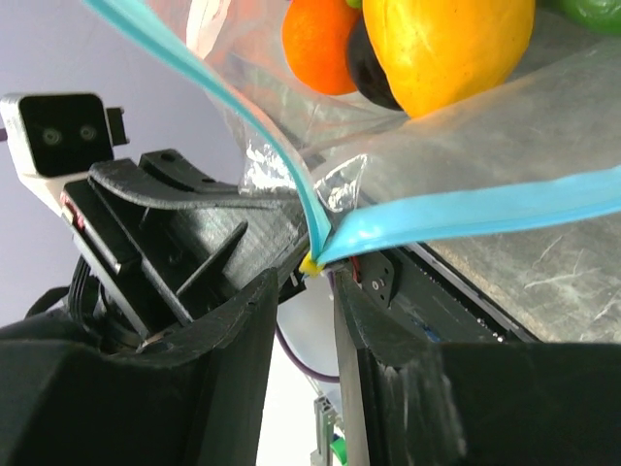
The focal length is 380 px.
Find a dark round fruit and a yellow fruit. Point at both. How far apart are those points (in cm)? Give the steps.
Dark round fruit: at (367, 73), depth ≈ 21.6 cm
Yellow fruit: at (442, 50), depth ≈ 15.0 cm
Difference across the image ≈ 2.8 cm
Depth difference = 21.6 − 15.0 = 6.6 cm
Straight-line distance = √(difference across the image² + depth difference²) = √(2.8² + 6.6²) = 7.2 cm
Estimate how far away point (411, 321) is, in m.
0.382
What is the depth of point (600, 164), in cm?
18.4
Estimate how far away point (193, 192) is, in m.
0.184
